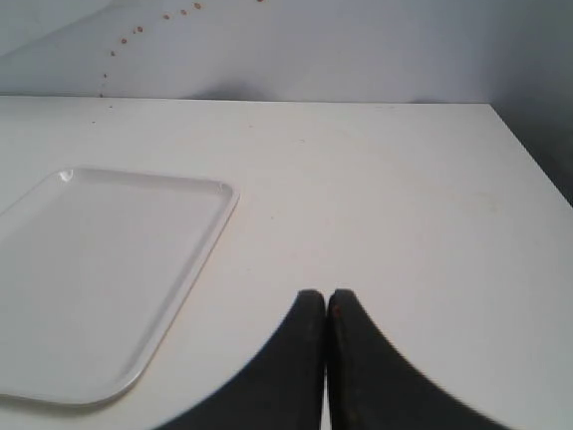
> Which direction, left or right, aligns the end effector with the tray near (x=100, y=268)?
left
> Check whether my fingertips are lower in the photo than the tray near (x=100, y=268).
yes
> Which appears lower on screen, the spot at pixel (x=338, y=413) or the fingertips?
the spot at pixel (x=338, y=413)
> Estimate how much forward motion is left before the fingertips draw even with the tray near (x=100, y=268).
26.7 cm
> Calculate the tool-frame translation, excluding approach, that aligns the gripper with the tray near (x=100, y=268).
17.8 cm left; 11.2 cm down
